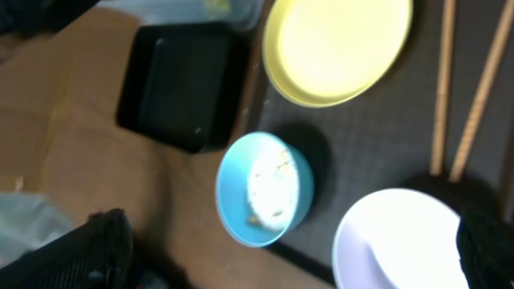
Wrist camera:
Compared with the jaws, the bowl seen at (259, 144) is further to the left in the image.
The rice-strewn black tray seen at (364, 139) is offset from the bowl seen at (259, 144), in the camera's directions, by 11 centimeters to the right, 1 centimeter up and 5 centimeters back.
